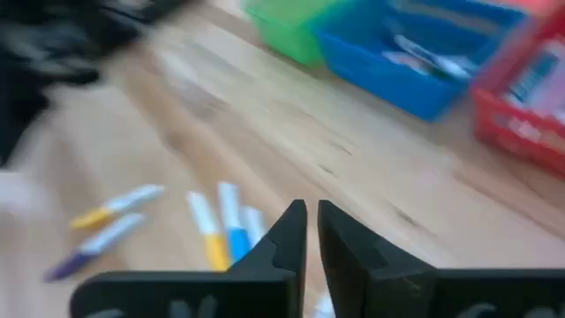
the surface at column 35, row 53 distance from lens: 22.0 cm
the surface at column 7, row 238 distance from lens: 30.0 cm
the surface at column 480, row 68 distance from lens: 21.9 cm
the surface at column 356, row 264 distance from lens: 6.4 cm
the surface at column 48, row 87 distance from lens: 23.3 cm
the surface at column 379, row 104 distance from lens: 29.2 cm
